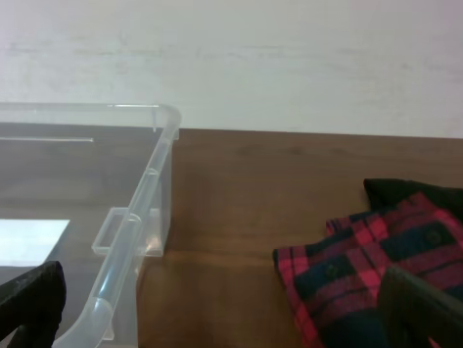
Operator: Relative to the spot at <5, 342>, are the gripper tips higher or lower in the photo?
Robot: Higher.
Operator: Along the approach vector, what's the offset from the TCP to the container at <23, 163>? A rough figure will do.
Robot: 0.27 meters.
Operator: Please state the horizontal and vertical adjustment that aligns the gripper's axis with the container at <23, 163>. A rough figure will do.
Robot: 0.24 meters left / 0.07 meters down.
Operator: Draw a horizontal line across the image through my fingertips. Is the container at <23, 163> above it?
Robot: Yes.
